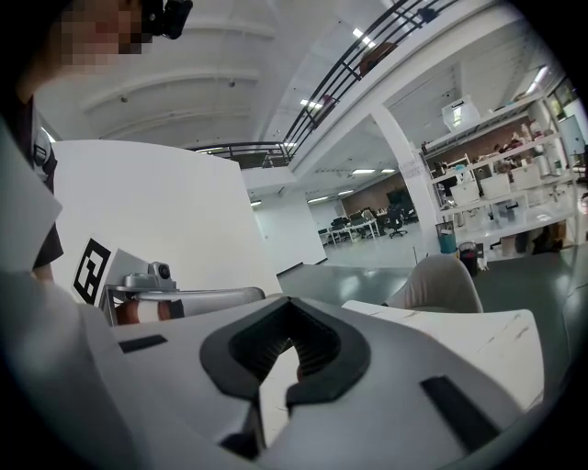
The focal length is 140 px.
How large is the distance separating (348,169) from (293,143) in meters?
2.08

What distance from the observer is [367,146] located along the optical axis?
2.95 meters

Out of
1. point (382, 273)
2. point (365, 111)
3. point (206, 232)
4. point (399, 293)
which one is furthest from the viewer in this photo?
point (382, 273)

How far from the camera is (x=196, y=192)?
3.358 feet

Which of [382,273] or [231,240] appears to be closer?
[231,240]

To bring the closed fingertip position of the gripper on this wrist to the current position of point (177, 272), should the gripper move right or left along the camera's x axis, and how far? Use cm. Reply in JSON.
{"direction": "left", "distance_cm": 82.5}

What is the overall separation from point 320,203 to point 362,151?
9.265 ft

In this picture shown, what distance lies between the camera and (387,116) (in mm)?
1277

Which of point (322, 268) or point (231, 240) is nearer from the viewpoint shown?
point (231, 240)

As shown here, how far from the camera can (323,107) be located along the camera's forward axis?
89.54 inches

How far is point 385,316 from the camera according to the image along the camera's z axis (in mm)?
394

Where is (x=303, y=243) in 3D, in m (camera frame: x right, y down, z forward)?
(0.338, 0.393, 4.575)

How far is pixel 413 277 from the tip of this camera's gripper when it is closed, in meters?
0.80

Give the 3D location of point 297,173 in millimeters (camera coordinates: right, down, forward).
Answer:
(93, -1463, 3285)

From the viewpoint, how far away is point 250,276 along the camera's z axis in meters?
1.13

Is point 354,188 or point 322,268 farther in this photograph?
point 354,188

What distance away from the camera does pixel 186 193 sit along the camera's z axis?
0.97 metres

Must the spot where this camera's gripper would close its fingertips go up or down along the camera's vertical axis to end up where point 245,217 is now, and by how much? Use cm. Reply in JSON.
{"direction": "up", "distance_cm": 19.2}

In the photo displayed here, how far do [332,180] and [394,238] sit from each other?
9.895 feet

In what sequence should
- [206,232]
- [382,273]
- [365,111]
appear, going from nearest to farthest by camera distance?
[206,232], [365,111], [382,273]

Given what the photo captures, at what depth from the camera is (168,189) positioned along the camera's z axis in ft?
2.91

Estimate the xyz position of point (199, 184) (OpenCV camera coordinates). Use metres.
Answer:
(-0.827, -0.416, 1.058)

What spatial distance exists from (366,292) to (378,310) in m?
1.59

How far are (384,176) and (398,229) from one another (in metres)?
2.41

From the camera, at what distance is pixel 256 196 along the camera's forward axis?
4157mm

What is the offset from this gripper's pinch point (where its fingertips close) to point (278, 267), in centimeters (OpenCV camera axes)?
(-44.1, 104.2, 404.9)

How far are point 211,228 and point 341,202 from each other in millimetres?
6713
